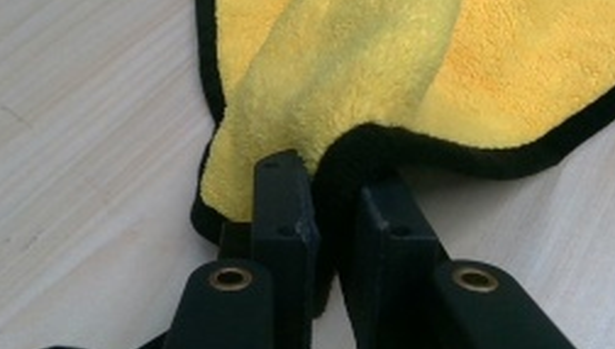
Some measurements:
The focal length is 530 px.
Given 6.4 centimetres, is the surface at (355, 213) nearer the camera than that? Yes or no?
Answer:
no
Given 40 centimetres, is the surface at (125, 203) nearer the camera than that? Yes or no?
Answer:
yes
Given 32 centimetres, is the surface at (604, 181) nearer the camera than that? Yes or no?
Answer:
yes
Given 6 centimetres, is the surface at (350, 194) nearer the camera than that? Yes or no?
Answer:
no
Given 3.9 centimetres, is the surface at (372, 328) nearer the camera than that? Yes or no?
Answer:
no
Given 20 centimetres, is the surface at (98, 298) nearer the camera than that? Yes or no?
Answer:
yes
